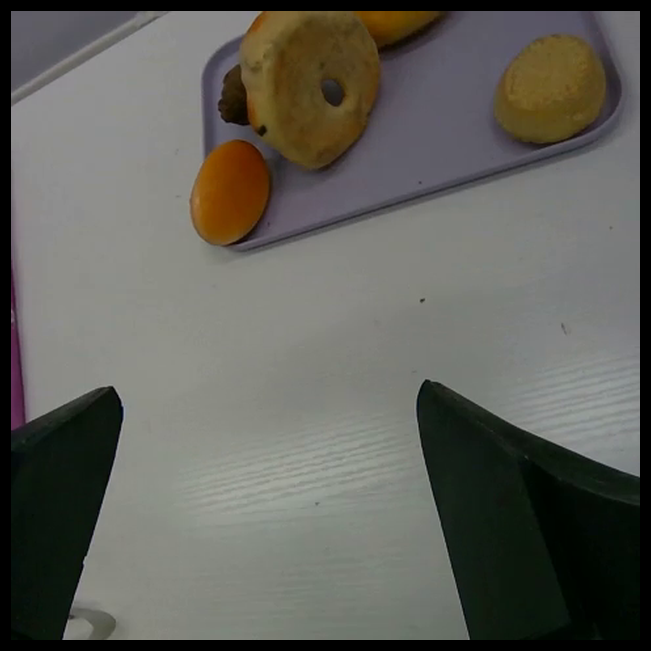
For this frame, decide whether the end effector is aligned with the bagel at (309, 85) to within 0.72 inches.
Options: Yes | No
No
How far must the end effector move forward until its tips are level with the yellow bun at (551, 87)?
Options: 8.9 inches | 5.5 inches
8.9 inches
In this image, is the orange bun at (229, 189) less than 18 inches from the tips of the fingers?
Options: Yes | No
Yes
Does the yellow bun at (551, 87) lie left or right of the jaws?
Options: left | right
right
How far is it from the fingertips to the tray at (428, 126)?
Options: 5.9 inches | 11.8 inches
11.8 inches
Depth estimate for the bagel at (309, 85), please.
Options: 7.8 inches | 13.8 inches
13.8 inches
